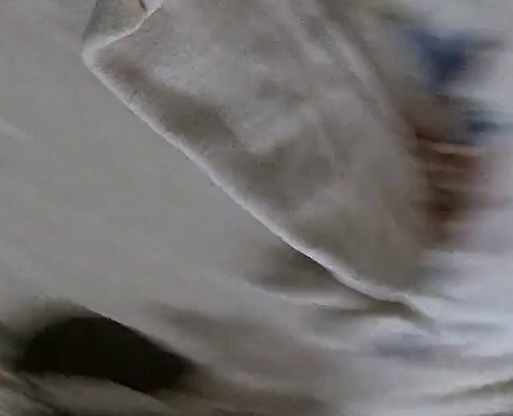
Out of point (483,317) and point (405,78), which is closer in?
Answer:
Point (405,78).
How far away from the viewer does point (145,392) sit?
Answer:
Roughly 17.7 inches.
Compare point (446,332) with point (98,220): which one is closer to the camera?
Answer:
Point (98,220).
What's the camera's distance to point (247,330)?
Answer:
Roughly 15.8 inches.
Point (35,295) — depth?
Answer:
Roughly 15.1 inches.
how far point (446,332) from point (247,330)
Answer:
Roughly 7.0 inches.
